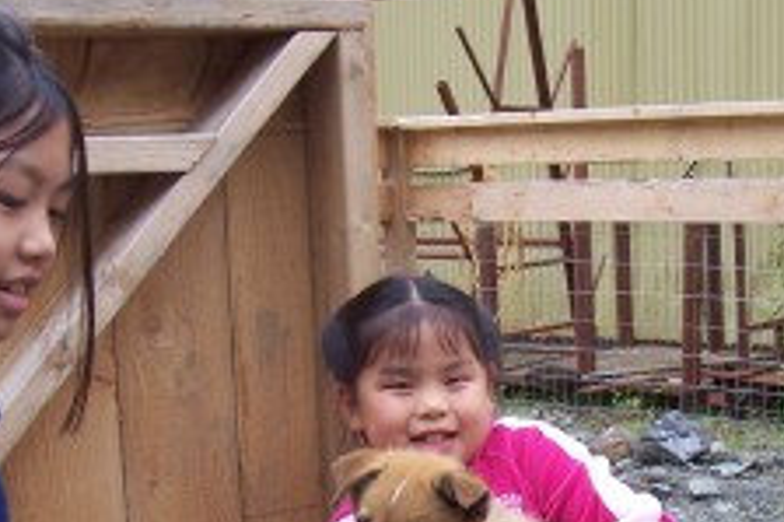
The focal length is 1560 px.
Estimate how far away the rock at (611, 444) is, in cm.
1035.2
